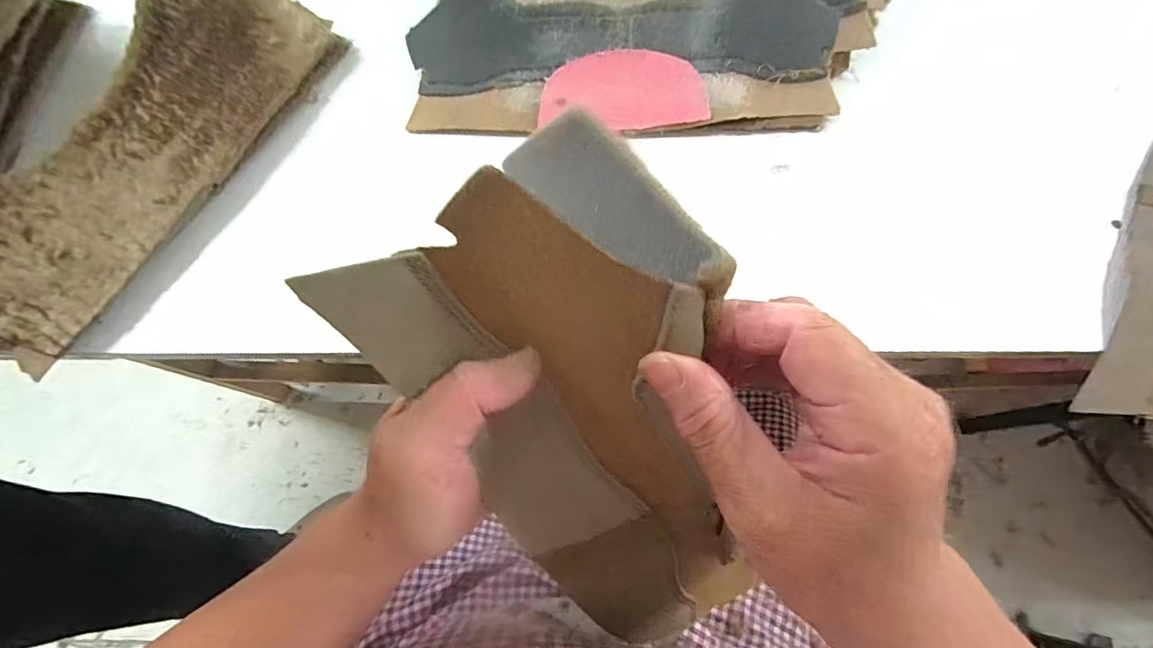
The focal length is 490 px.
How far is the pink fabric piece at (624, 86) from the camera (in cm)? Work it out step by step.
Endpoints: (542, 90), (707, 91)
Real span ≈ 13.5 cm
Span in the image = √((707 - 542)² + (91 - 90)²) = 165 px
Depth = focal length · real span / span in the image = 490 · 13.5 / 165 = 40.1 cm
